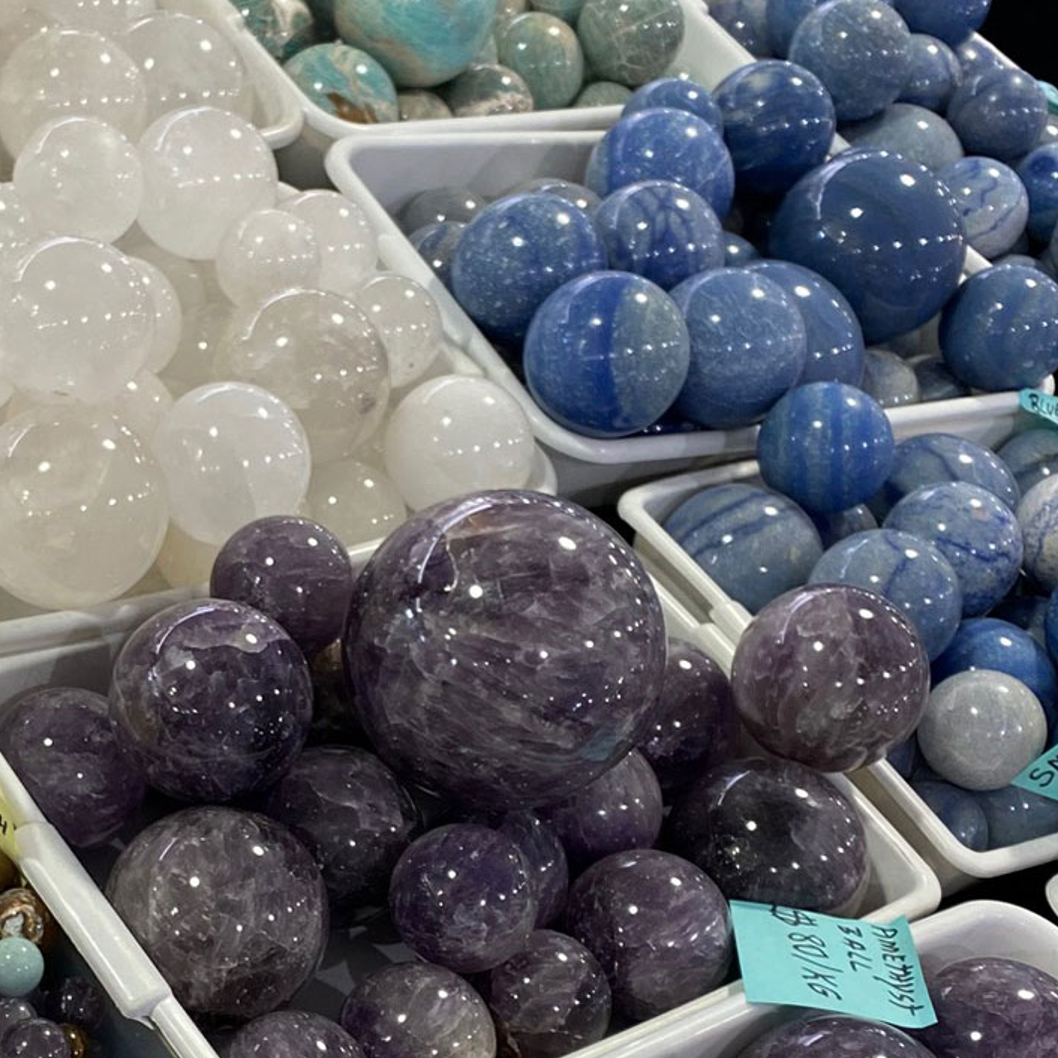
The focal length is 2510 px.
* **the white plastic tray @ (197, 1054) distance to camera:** 76.4 cm.
